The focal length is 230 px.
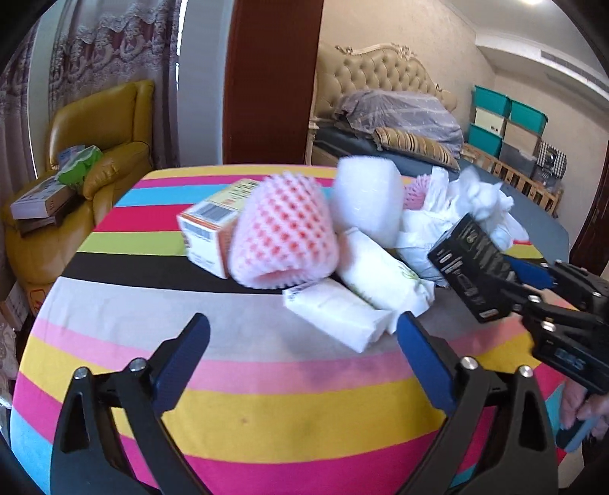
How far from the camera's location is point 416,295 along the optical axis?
162mm

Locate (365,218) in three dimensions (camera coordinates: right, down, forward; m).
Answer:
(0.054, -0.028, 0.203)

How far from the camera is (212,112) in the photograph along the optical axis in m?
1.168

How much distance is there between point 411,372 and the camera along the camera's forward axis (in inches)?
6.09

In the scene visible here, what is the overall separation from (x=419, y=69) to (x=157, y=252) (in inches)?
109.53

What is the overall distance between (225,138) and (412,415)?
777 mm

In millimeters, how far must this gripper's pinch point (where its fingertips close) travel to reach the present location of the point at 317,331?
60

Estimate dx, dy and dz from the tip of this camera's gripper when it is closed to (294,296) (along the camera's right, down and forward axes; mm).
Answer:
(-8, 2, 52)

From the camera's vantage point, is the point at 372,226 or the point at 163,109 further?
the point at 163,109

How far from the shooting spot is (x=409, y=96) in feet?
4.977

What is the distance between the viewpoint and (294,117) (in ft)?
2.197

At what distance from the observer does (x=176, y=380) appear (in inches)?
2.72

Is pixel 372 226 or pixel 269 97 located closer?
pixel 372 226

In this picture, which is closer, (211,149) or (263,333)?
(263,333)

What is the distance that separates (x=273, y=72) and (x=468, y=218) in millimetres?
675

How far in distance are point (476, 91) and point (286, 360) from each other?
4.005 meters

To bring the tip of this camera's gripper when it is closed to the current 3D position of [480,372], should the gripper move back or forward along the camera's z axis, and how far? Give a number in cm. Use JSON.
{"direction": "back", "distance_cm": 7.5}

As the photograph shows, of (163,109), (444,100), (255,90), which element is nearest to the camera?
(255,90)

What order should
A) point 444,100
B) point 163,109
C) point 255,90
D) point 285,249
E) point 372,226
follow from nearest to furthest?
point 285,249
point 372,226
point 255,90
point 163,109
point 444,100

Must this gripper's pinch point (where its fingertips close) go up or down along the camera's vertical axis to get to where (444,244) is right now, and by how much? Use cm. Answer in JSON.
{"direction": "up", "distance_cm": 3.9}

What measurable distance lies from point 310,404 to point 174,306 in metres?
0.141

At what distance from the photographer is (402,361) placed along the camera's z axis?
163mm

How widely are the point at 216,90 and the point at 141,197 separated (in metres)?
1.158

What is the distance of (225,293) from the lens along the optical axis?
0.202 m

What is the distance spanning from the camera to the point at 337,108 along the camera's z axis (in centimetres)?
160.4

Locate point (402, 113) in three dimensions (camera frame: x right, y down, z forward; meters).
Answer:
(0.749, -1.043, 1.474)

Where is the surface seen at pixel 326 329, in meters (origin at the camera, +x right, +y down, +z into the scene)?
(0.017, 0.061, 0.172)
